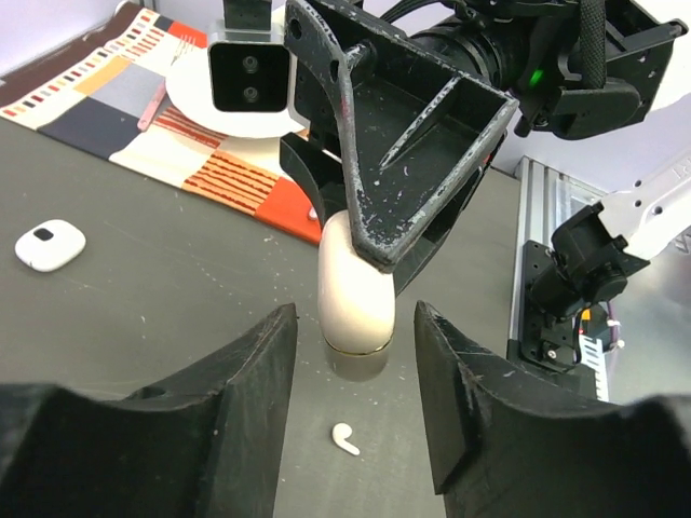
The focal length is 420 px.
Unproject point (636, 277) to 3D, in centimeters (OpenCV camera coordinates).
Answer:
(43.9, 2.8, 64.2)

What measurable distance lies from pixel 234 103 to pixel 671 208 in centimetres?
39.3

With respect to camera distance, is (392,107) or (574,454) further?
(392,107)

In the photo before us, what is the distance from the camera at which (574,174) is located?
75.1cm

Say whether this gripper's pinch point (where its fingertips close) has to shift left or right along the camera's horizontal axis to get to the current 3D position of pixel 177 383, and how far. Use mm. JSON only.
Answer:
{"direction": "left", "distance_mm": 34}

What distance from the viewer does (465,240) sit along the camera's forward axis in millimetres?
590

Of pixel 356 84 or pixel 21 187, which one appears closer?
pixel 356 84

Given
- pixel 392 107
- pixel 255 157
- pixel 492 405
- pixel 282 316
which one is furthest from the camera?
pixel 255 157

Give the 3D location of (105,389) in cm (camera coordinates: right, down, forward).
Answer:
(-21.1, 11.1, 35.8)

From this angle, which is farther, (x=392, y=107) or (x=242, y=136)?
(x=242, y=136)

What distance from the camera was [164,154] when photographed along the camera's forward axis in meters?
0.526

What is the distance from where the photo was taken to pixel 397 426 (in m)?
0.409

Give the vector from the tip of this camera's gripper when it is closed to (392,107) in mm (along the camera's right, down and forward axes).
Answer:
(15, -76, 8)

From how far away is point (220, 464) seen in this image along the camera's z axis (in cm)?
7.1

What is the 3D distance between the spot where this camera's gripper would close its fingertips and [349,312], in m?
0.035

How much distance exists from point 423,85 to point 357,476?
336 mm

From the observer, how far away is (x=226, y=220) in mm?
496

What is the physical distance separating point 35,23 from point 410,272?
2.246 ft

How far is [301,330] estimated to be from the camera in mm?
441

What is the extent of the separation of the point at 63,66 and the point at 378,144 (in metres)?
0.631

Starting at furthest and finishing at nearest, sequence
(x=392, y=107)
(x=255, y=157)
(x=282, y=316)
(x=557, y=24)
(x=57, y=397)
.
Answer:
1. (x=255, y=157)
2. (x=557, y=24)
3. (x=392, y=107)
4. (x=282, y=316)
5. (x=57, y=397)

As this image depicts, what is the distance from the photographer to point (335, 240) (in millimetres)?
125

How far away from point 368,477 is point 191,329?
8.48 inches

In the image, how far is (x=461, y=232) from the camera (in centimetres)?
59.7

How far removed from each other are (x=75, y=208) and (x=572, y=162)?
0.754m

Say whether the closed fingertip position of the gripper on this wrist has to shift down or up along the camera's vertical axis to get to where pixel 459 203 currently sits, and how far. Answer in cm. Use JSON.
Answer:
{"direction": "up", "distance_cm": 4.5}

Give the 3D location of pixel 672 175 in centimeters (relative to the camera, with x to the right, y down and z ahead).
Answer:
(29.5, -7.8, 38.4)
